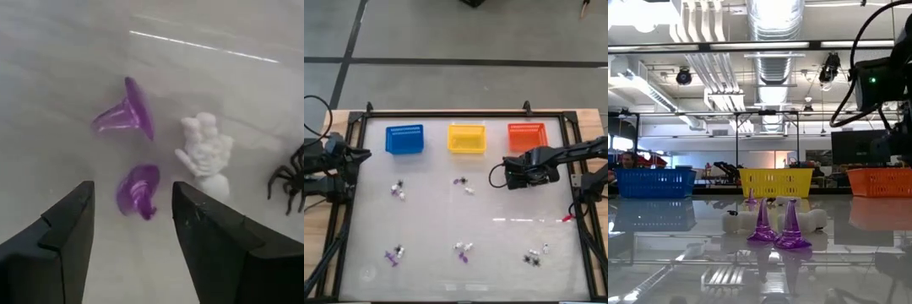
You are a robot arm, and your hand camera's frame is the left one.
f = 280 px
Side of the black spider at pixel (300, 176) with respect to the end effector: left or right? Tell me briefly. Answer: The answer is right.
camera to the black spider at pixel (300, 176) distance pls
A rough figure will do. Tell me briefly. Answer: I'd say 12 cm.
